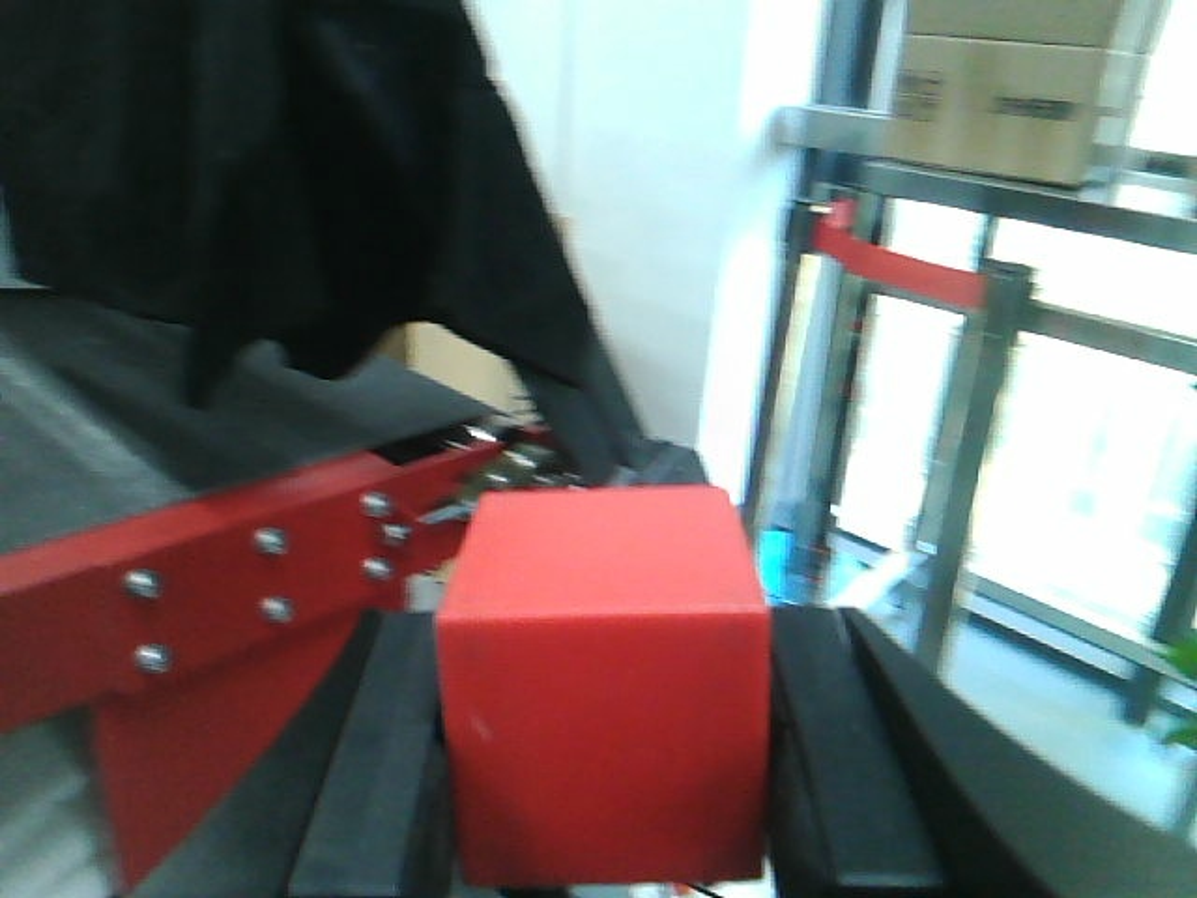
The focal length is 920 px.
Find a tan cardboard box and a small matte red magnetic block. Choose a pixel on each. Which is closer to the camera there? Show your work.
Tan cardboard box: at (1010, 85), depth ≈ 104.4 cm
Small matte red magnetic block: at (608, 683), depth ≈ 8.9 cm
Compare the depths: 8.9 < 104.4
Answer: small matte red magnetic block
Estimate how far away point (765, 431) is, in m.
1.325
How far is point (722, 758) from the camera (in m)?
0.091
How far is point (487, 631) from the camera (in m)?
0.087
